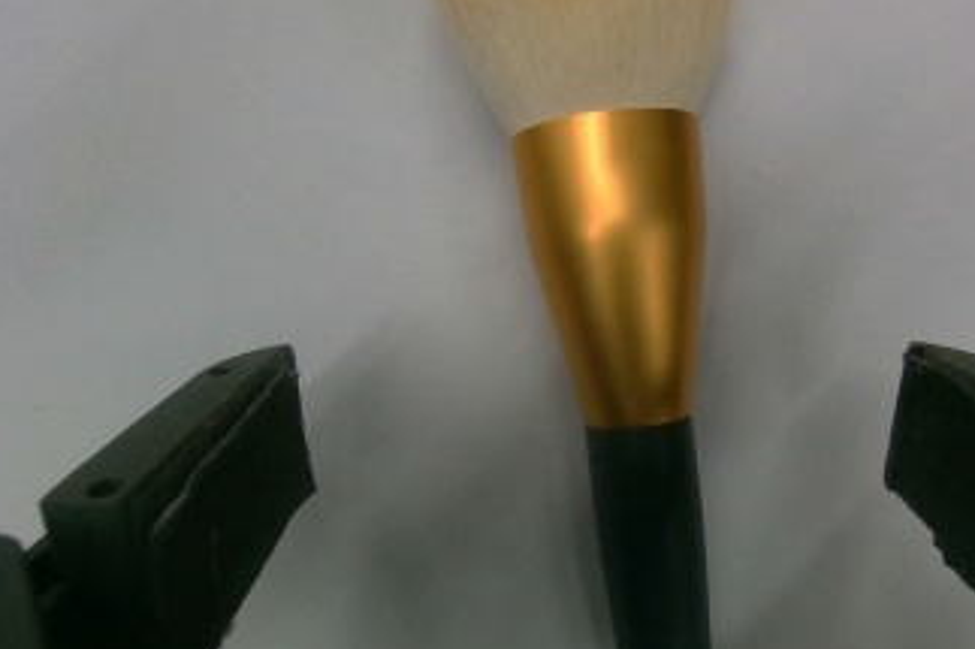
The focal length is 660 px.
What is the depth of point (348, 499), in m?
0.115
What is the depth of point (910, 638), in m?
0.117
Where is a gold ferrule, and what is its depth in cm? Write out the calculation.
Pixel: (605, 164)
Endpoints: (603, 114), (634, 423)
Apparent size = √((634 − 603)² + (423 − 114)²) = 311 px
Actual size ≈ 4.4 cm
Distance = focal length × actual size / apparent size = 660 × 4.4 / 311 = 9.3 cm
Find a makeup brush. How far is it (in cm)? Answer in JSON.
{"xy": [587, 40], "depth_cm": 8.8}
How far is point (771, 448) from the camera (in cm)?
11.7
